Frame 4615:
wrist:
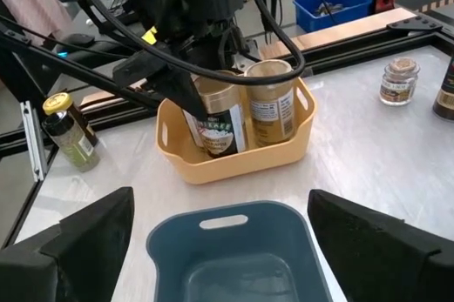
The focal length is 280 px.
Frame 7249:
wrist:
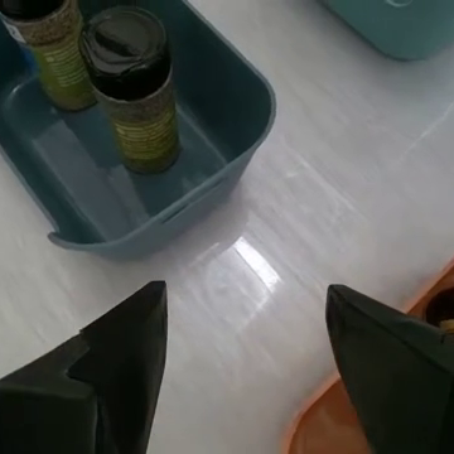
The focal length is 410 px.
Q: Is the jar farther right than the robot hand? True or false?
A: False
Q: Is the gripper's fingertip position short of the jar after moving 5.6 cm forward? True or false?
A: True
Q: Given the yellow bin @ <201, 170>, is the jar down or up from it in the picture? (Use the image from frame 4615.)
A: Up
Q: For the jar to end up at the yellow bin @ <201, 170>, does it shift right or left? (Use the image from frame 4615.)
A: Left
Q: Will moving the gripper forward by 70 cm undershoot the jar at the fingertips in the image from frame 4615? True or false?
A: False
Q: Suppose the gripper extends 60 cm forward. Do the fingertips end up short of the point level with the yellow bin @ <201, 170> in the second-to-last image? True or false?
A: False
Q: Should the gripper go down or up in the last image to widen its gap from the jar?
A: Down
